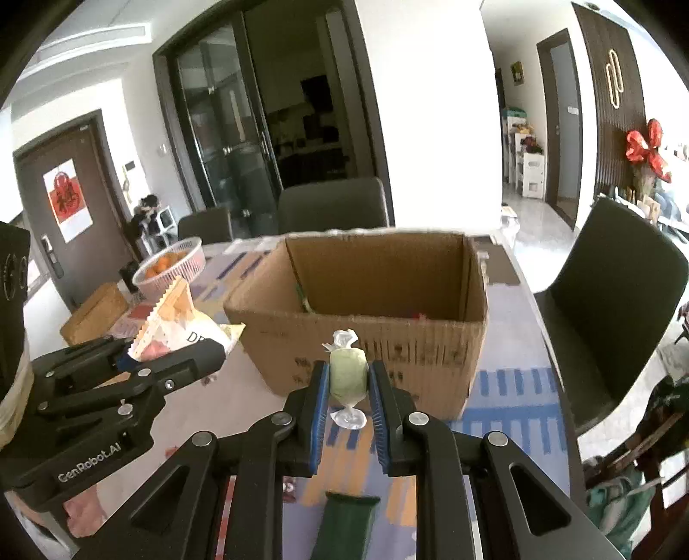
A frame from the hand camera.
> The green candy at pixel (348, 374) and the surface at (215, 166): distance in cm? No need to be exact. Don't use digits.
Two hundred seven centimetres.
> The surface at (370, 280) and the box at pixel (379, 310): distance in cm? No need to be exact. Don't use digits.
Five centimetres.
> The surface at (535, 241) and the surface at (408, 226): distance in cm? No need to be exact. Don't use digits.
One hundred thirty-six centimetres.
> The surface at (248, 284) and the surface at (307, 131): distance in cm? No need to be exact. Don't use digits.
Three hundred sixty-seven centimetres.
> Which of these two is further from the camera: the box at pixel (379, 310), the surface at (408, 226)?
The surface at (408, 226).
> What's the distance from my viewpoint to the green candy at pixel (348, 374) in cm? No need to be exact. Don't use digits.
Eleven centimetres.
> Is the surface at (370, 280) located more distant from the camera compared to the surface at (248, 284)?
Yes.
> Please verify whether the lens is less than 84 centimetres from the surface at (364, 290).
Yes.
